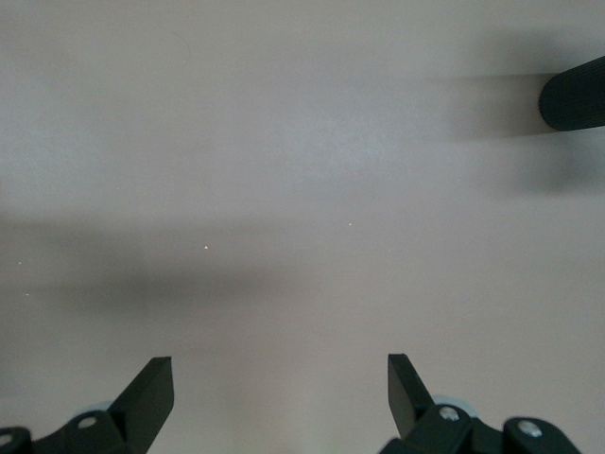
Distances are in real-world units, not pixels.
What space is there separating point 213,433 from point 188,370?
131 mm

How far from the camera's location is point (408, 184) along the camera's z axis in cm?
61.1

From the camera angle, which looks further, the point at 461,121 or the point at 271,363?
the point at 271,363

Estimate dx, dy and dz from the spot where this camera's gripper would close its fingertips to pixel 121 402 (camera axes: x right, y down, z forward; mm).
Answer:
(-48, -4, -47)

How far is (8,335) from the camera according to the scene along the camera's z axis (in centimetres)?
62.4

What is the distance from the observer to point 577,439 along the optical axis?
692mm

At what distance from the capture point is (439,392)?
667mm

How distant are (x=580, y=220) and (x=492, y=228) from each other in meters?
0.158

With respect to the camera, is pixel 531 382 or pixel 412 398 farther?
pixel 531 382

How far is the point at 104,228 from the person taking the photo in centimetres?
60.4

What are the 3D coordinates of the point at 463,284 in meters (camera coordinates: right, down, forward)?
(0.278, 0.098, 0.639)

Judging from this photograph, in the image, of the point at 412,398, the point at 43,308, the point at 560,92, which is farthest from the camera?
the point at 43,308

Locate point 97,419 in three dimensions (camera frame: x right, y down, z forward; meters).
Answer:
(-0.062, 0.057, 0.109)

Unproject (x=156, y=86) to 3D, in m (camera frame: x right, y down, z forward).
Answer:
(-0.234, -0.224, 0.574)

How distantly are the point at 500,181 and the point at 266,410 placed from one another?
1.892 ft

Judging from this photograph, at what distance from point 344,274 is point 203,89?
1.249 feet

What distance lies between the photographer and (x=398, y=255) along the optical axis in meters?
0.628

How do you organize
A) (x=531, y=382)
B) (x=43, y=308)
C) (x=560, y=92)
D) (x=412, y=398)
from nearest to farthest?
(x=412, y=398) < (x=560, y=92) < (x=43, y=308) < (x=531, y=382)

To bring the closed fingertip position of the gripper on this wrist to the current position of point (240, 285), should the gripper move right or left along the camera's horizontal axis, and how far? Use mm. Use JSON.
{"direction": "left", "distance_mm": 99}

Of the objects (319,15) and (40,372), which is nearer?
(319,15)

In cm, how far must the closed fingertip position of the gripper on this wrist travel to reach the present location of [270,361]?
51.7

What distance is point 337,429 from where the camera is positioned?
671 mm

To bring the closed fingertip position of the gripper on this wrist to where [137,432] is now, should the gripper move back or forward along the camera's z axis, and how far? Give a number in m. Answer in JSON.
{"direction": "back", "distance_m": 0.042}

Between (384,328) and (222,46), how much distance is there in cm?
54.0

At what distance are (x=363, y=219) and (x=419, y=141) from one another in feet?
0.518

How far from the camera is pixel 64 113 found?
0.575 metres

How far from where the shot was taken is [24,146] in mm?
580
